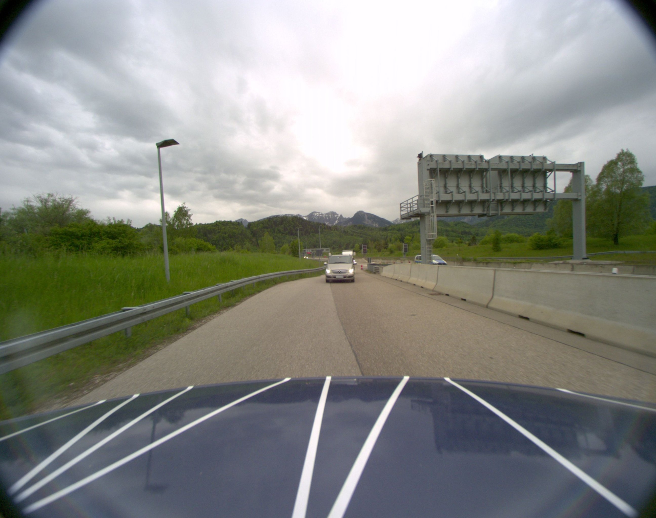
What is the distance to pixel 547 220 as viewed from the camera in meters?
48.3

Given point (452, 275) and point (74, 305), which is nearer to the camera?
point (74, 305)

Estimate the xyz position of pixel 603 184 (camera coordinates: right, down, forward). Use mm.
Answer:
(45332, -12706, 38091)

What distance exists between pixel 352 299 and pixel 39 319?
8.12 meters

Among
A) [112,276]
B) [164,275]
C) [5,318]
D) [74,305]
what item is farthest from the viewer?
[164,275]

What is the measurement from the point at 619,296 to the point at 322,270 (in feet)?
83.1

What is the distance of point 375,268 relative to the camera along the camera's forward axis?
2444 centimetres

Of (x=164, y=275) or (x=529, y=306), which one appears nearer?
(x=529, y=306)

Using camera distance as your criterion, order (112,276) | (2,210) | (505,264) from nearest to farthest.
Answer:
(112,276)
(2,210)
(505,264)

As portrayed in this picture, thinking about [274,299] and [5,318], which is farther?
[274,299]

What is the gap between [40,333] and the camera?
4.52m

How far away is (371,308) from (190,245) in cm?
2274

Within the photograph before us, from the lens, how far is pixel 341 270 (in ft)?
47.8

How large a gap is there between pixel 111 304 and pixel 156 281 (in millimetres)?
2297

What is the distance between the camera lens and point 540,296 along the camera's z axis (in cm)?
523

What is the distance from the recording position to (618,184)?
3467cm

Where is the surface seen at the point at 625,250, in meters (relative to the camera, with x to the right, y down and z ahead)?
(43.80, -1.63, 34.07)

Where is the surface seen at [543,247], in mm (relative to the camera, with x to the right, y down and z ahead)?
(43437, -2847, 46700)

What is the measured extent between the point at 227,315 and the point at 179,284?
11.1ft

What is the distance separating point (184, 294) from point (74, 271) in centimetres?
323

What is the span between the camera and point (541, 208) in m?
20.2

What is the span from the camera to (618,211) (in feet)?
120

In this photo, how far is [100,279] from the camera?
7.58 m
